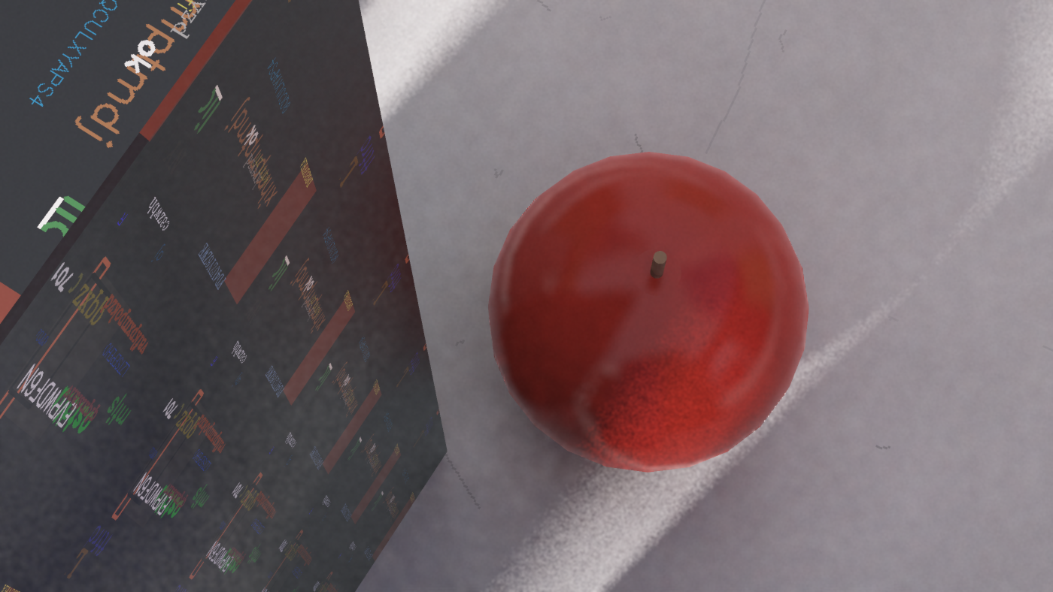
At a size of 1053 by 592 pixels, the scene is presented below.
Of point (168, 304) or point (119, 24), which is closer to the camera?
point (119, 24)

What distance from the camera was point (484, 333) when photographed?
0.44m

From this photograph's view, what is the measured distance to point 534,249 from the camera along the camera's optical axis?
395 mm

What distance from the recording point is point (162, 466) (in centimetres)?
23.2

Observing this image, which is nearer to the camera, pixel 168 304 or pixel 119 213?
pixel 119 213

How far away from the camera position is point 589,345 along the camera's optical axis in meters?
0.39

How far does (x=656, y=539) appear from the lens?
0.43 meters

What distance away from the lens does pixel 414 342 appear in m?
0.33

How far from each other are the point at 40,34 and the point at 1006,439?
307mm

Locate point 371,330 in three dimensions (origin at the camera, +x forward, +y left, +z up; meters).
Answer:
(0.295, 0.023, -0.005)

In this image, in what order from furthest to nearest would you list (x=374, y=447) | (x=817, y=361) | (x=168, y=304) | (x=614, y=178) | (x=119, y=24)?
(x=817, y=361) → (x=614, y=178) → (x=374, y=447) → (x=168, y=304) → (x=119, y=24)

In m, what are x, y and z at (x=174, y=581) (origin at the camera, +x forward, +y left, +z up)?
(0.270, 0.047, -0.038)

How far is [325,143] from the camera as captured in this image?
21.9 centimetres

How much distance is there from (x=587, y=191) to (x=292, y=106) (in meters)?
0.20

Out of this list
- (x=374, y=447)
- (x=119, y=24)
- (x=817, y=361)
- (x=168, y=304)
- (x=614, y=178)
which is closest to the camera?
(x=119, y=24)

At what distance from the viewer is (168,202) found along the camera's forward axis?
0.18 meters

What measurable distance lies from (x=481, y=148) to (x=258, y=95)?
10.46 inches

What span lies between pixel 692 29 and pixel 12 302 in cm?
31.3

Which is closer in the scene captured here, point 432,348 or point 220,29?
point 220,29

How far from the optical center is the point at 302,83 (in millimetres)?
200

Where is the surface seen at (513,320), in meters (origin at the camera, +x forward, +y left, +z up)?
(0.396, 0.003, -0.005)

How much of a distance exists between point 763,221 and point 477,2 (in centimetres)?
10.2
